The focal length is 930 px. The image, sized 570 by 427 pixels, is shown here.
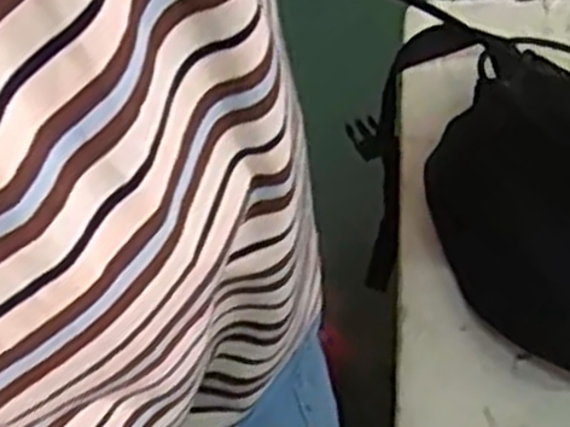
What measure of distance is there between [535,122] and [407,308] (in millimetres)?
138

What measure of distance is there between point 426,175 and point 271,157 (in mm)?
348

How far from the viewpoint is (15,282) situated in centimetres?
23.1

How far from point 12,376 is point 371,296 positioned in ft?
2.528

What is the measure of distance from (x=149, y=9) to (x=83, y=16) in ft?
0.073

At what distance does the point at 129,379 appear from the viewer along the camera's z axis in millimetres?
284

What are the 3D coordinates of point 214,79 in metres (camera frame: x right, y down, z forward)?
(-0.018, -0.035, 0.254)

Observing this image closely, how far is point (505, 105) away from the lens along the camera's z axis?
0.574 m

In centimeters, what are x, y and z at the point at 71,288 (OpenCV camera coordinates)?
(-5.3, 1.9, 24.0)

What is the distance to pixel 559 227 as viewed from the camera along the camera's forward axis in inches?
21.51

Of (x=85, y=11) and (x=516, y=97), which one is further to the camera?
(x=516, y=97)

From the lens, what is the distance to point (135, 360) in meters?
0.278

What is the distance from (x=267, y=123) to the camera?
26.9 centimetres

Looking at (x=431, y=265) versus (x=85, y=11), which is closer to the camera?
(x=85, y=11)

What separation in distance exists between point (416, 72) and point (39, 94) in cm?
49.7

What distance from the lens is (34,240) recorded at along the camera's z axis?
8.90 inches

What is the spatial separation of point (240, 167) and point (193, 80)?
3.7 cm

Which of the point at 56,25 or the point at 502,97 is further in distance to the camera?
the point at 502,97

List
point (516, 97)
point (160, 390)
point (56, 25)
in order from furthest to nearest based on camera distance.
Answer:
point (516, 97) > point (160, 390) > point (56, 25)

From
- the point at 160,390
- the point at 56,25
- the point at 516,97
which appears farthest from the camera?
the point at 516,97

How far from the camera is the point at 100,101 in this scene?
0.226m

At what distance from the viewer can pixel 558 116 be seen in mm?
553

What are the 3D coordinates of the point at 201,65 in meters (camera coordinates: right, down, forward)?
(-0.021, -0.038, 0.249)
